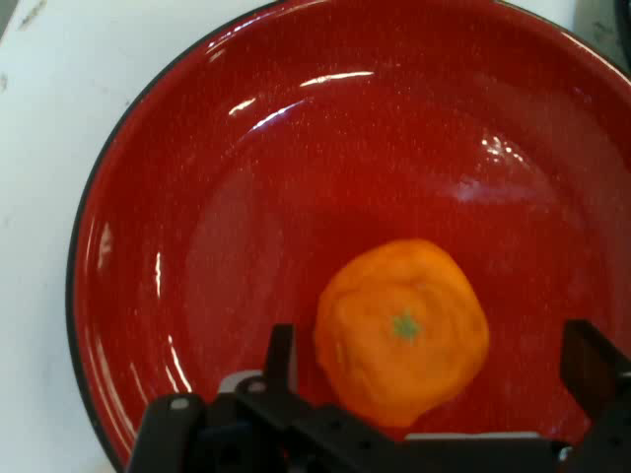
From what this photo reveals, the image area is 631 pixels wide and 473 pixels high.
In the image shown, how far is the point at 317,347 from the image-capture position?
0.691 ft

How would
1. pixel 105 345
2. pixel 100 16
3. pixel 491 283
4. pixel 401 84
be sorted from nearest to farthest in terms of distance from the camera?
pixel 105 345, pixel 491 283, pixel 401 84, pixel 100 16

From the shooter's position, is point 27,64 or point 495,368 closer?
point 495,368

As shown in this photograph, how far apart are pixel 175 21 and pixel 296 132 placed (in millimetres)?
89

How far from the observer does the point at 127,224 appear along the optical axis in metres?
0.247

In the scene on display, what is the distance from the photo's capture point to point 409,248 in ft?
0.686

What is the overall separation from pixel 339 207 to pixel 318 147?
31mm

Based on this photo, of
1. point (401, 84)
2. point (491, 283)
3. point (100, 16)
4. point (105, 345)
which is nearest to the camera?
point (105, 345)

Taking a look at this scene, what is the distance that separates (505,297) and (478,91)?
9.5cm

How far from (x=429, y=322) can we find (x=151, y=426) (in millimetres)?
105

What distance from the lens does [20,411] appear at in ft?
0.779

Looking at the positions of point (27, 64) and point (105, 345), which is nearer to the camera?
point (105, 345)

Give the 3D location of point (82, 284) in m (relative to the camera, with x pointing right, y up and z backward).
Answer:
(-0.089, -0.019, -0.229)

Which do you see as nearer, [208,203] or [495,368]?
[495,368]

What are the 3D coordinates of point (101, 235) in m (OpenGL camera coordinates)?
(-0.085, 0.000, -0.236)

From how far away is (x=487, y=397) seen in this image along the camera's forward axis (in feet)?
0.769

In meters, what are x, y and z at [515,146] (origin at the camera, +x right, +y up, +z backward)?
(0.089, 0.040, -0.268)

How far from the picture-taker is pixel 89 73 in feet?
0.951

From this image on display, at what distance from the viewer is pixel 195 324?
0.246 metres

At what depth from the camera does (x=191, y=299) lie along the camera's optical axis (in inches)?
9.82

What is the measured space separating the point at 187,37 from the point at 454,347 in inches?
7.92

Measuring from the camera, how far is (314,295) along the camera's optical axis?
0.249m
